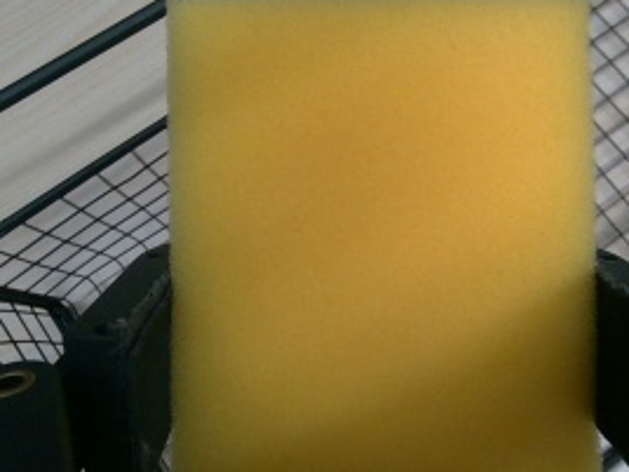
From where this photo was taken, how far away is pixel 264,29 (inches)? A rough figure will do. 3 inches
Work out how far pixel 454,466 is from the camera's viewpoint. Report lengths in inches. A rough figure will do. 3 inches
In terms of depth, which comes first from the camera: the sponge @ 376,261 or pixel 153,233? the sponge @ 376,261
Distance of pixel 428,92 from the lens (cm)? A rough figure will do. 7 centimeters
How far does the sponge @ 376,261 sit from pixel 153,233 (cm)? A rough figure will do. 17 centimeters
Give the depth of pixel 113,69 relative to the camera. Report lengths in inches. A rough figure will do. 10 inches
